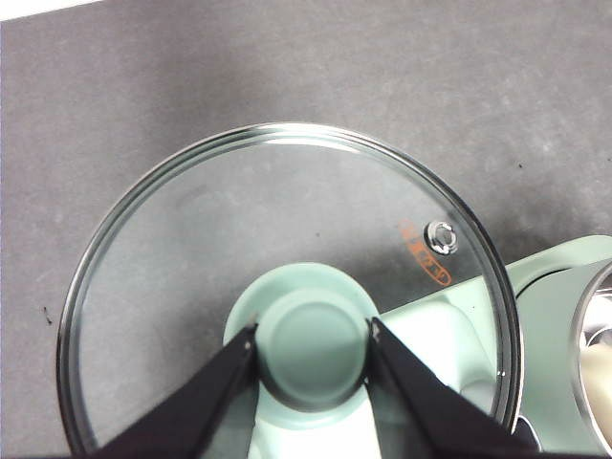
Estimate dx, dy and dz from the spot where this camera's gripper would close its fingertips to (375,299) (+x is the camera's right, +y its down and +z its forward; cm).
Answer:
(5.5, 3.4, 27.0)

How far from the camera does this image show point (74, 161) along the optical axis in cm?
38.6

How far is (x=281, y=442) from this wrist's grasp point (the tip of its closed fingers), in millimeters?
121

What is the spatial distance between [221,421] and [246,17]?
446mm

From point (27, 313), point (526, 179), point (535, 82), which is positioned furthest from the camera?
point (535, 82)

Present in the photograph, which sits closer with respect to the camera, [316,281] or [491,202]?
[316,281]

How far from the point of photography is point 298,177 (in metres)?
0.410

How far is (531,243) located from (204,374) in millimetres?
410

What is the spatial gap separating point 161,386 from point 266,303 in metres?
0.279

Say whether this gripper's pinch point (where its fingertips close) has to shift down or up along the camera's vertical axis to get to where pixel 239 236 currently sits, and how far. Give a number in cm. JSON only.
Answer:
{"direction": "up", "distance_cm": 2.4}

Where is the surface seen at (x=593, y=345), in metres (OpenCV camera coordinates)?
(0.195, 0.081, 0.303)

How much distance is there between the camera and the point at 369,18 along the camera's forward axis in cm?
46.6

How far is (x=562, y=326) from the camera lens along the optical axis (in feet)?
0.905

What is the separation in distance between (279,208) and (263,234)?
0.029 m

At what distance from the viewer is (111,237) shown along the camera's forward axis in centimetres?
16.0

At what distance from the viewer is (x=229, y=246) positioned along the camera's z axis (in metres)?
0.387

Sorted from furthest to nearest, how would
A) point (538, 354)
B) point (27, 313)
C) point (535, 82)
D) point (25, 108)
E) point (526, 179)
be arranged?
point (535, 82), point (526, 179), point (25, 108), point (27, 313), point (538, 354)

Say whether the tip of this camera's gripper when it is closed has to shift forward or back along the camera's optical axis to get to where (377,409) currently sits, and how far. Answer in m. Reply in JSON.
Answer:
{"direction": "back", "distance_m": 0.018}

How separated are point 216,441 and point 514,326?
0.414 feet

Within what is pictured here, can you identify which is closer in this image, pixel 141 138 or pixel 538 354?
pixel 538 354

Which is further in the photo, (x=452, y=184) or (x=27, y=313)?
(x=452, y=184)

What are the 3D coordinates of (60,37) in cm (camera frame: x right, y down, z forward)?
(-23.9, -18.2, 41.3)

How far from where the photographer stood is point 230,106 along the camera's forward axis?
1.376ft

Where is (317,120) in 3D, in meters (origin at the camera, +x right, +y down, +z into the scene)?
(0.005, -0.109, 0.429)

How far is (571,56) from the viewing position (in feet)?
1.594

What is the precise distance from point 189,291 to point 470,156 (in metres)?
0.302

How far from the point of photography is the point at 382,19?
1.535ft
